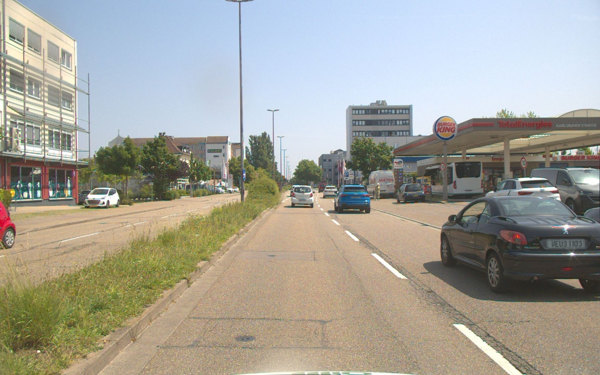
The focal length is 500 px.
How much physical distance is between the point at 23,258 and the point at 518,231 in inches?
436

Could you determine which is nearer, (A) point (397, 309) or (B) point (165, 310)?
(B) point (165, 310)

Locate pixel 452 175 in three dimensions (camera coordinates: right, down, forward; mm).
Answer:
(12794, -783, 43780)

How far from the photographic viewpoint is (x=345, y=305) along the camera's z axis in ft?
21.9

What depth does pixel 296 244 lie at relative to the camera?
13.4 m

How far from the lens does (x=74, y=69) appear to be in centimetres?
4537

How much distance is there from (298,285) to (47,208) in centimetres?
3442

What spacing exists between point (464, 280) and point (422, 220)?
14543 mm

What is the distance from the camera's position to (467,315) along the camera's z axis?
247 inches

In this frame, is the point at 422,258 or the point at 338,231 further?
the point at 338,231

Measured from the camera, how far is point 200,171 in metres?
75.2

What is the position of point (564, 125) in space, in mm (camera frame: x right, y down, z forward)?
(19234, -4144, 37391)

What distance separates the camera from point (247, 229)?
16900 mm

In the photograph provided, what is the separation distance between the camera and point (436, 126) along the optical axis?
38747mm

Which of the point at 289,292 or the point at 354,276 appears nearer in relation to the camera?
the point at 289,292

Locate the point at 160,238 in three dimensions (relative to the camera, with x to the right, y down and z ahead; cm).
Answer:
(-349, 125, 1218)

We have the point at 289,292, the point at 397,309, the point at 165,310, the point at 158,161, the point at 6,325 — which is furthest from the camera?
the point at 158,161

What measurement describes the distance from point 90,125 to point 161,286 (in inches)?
1690

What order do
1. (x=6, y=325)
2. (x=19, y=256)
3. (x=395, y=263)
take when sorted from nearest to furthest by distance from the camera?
(x=6, y=325) < (x=395, y=263) < (x=19, y=256)

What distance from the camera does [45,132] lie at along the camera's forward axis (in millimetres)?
39943

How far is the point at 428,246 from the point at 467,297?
6183 millimetres

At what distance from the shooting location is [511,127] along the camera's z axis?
37.3m

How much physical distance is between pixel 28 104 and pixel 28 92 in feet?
2.66
